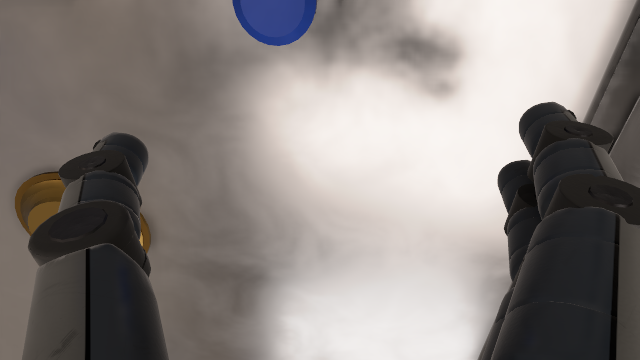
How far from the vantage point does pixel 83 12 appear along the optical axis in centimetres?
15.1

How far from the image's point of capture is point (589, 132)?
0.092 metres

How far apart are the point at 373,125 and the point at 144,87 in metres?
0.118

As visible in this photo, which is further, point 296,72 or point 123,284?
point 296,72

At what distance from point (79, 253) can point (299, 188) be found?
13.6cm

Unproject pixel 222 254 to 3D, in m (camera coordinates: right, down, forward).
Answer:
(-0.068, 0.052, 0.234)

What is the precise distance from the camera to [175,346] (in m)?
0.302

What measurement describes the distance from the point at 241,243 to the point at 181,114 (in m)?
0.095

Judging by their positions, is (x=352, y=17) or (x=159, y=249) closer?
(x=352, y=17)

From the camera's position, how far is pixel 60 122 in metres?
0.182

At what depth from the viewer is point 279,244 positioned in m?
0.227

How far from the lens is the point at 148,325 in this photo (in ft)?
0.204

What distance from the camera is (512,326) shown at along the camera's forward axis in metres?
0.049

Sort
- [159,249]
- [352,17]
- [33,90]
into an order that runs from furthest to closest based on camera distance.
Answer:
[159,249] → [33,90] → [352,17]

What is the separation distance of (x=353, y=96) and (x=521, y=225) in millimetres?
98

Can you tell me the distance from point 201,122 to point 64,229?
0.111m

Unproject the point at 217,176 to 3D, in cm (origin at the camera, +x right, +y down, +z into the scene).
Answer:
(-6.0, -0.2, 19.8)

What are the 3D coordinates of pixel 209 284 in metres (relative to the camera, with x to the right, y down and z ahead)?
(-0.083, 0.079, 0.253)

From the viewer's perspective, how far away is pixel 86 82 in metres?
0.169

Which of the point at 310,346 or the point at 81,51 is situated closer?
the point at 81,51

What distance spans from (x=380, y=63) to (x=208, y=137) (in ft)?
0.323

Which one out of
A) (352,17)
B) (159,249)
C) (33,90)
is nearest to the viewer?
(352,17)

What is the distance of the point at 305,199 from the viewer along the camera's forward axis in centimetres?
20.5
